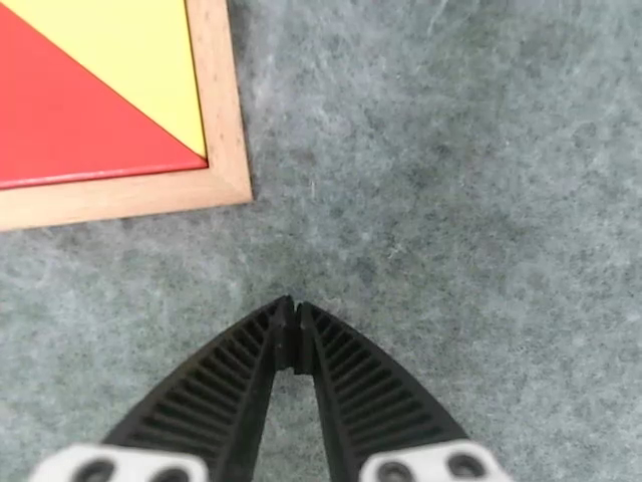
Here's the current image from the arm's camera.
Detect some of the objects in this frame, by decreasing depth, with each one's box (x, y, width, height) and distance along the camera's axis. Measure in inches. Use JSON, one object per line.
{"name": "yellow block", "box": [0, 0, 206, 157], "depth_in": 4.5}
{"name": "wooden puzzle tray", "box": [0, 0, 252, 230], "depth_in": 4.4}
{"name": "red triangle block", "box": [0, 5, 207, 184], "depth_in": 4.4}

